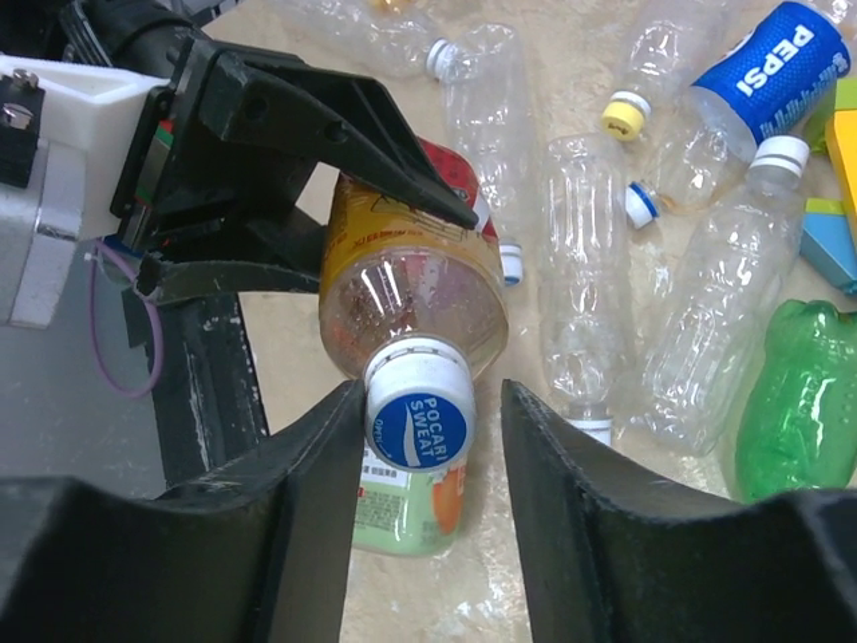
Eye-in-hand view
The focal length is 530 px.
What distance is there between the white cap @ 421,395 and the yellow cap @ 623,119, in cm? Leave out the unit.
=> 31.7
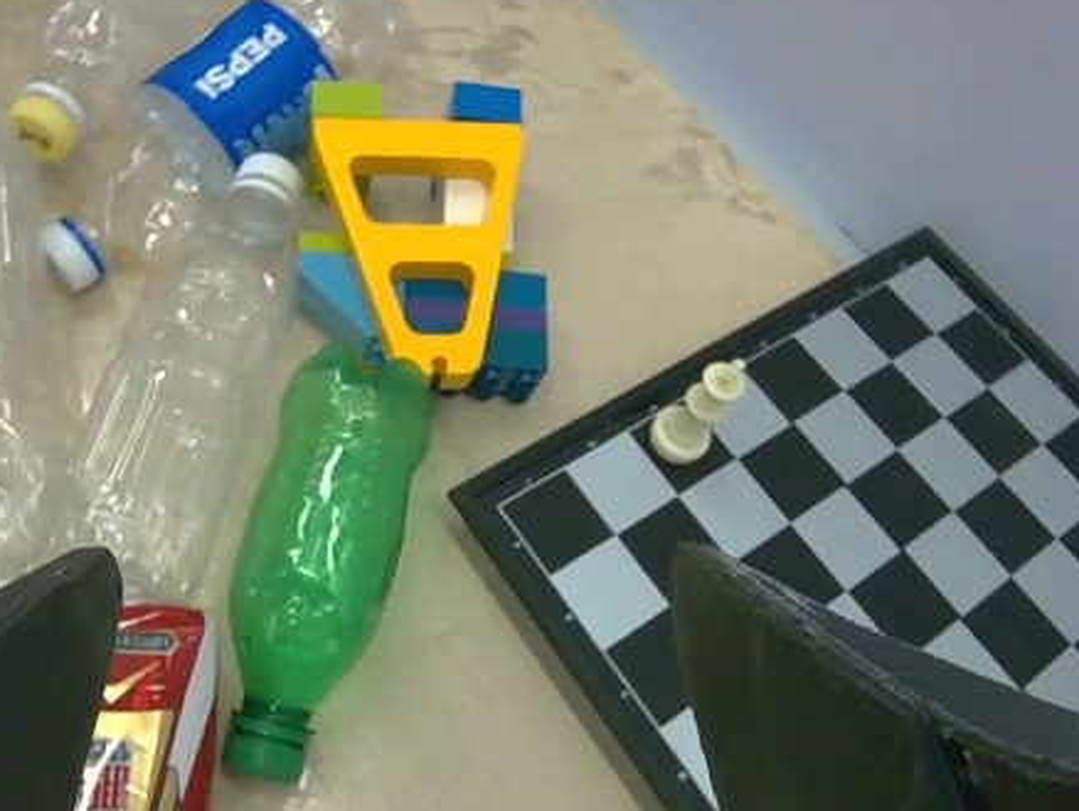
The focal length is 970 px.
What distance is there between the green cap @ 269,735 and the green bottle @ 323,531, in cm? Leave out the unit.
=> 7.3
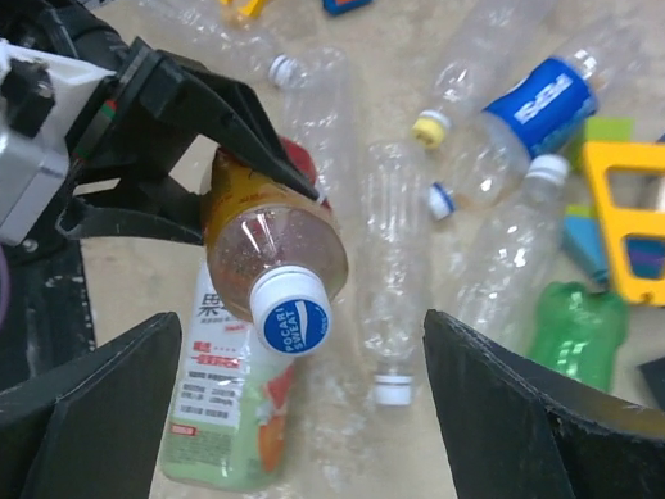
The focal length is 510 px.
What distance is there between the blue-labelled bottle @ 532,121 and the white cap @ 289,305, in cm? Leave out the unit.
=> 33.3
